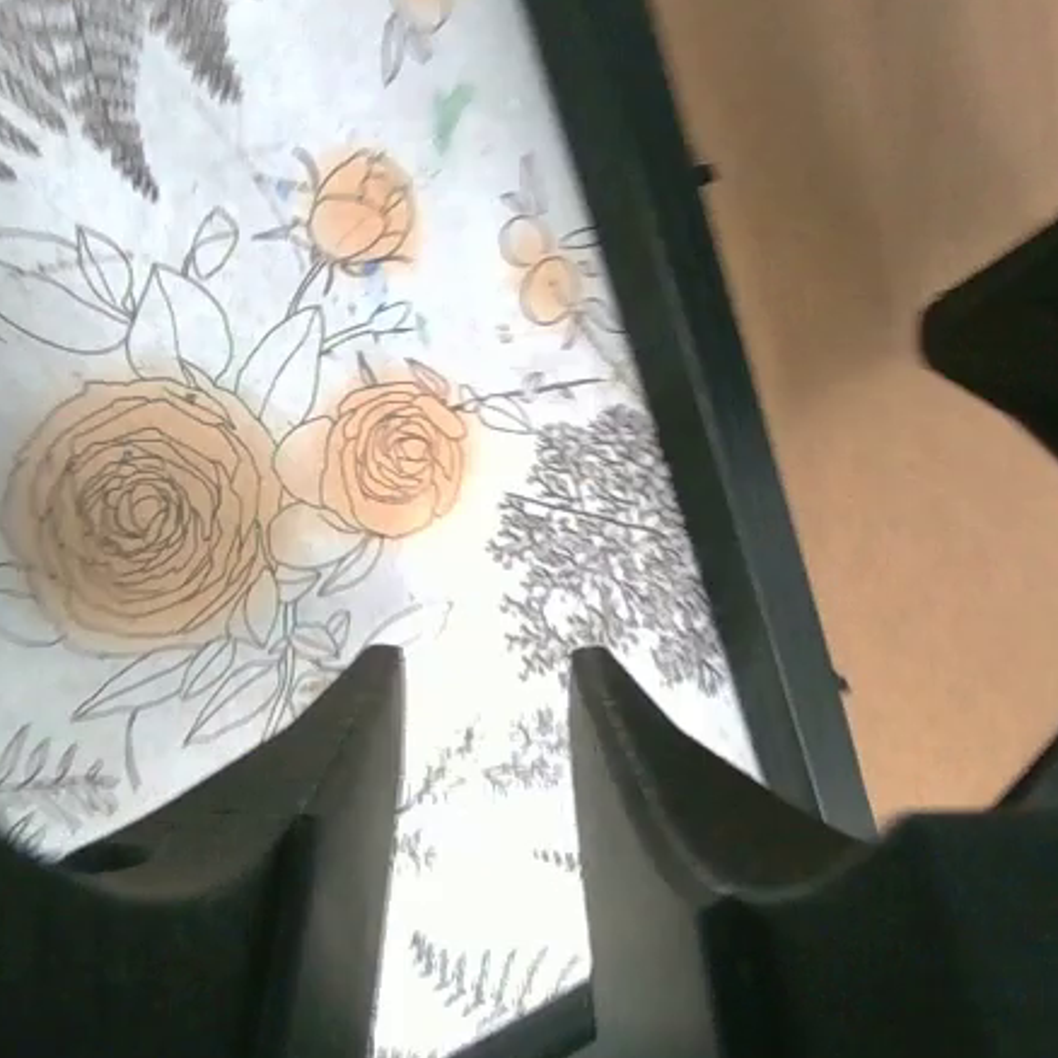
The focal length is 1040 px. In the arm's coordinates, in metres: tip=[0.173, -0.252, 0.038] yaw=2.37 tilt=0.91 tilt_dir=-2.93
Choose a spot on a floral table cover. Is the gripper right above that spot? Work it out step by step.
Floral table cover: at (54, 380)
Spot straight below the gripper: (382, 613)
Error right in the image ~ -0.050 m
Error up in the image ~ 0.040 m
Image right, in the arm's axes = (cos(yaw), sin(yaw)) = (cos(2.37), sin(2.37)) = (-0.717, 0.697)
Image up, in the arm's axes = (-sin(yaw), cos(yaw)) = (-0.697, -0.717)
Move = error right * image right + error up * image up = -0.050 * (-0.717, 0.697) + 0.040 * (-0.697, -0.717) = (0.008, -0.064) m
Goal = tip + move = (0.173, -0.252) + (0.008, -0.064) = (0.181, -0.316) m
Distance to move = sqrt(0.008**2 + (-0.064)**2) = 0.064 m
Lined up (within 0.02 m)? 0.064 >= 0.02, so no
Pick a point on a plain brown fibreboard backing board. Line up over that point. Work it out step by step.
Plain brown fibreboard backing board: at (923, 78)
Spot straight below the gripper: (382, 613)
Error right in the image ~ 0.130 m
Error up in the image ~ 0.103 m
Image right, in the arm's axes = (cos(yaw), sin(yaw)) = (cos(2.37), sin(2.37)) = (-0.717, 0.697)
Image up, in the arm's axes = (-sin(yaw), cos(yaw)) = (-0.697, -0.717)
Move = error right * image right + error up * image up = 0.130 * (-0.717, 0.697) + 0.103 * (-0.697, -0.717) = (-0.165, 0.017) m
Goal = tip + move = (0.173, -0.252) + (-0.165, 0.017) = (0.008, -0.235) m
Distance to move = sqrt((-0.165)**2 + 0.017**2) = 0.166 m
Lined up before moving (within 0.02 m)? 0.166 >= 0.02, so no
